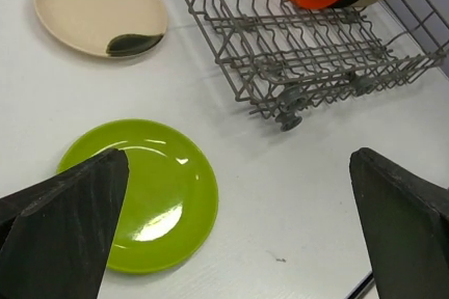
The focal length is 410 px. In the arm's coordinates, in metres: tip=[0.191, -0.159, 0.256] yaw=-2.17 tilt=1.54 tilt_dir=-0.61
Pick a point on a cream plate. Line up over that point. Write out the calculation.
Cream plate: at (98, 7)
Where the gripper would land: (121, 294)
Offset right in the image ~ -0.088 m
Offset up in the image ~ 0.308 m
Image right, in the arm's axes = (cos(yaw), sin(yaw)) = (cos(-2.17), sin(-2.17)) = (-0.564, -0.826)
Image up, in the arm's axes = (-sin(yaw), cos(yaw)) = (0.826, -0.564)
Move = offset right * image right + offset up * image up = -0.088 * (-0.564, -0.826) + 0.308 * (0.826, -0.564) = (0.304, -0.101) m
Goal = tip + move = (0.191, -0.159) + (0.304, -0.101) = (0.495, -0.260) m
Length of the move = sqrt(0.304**2 + (-0.101)**2) = 0.320 m
Lined up before the move (within 0.02 m)? 0.320 >= 0.02, so no
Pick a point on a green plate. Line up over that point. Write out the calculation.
Green plate: at (172, 198)
Where the gripper would land: (121, 294)
Offset right in the image ~ 0.031 m
Offset up in the image ~ 0.088 m
Image right, in the arm's axes = (cos(yaw), sin(yaw)) = (cos(-2.17), sin(-2.17)) = (-0.564, -0.826)
Image up, in the arm's axes = (-sin(yaw), cos(yaw)) = (0.826, -0.564)
Move = offset right * image right + offset up * image up = 0.031 * (-0.564, -0.826) + 0.088 * (0.826, -0.564) = (0.055, -0.075) m
Goal = tip + move = (0.191, -0.159) + (0.055, -0.075) = (0.246, -0.234) m
Length of the move = sqrt(0.055**2 + (-0.075)**2) = 0.093 m
Lined up before the move (within 0.02 m)? 0.093 >= 0.02, so no
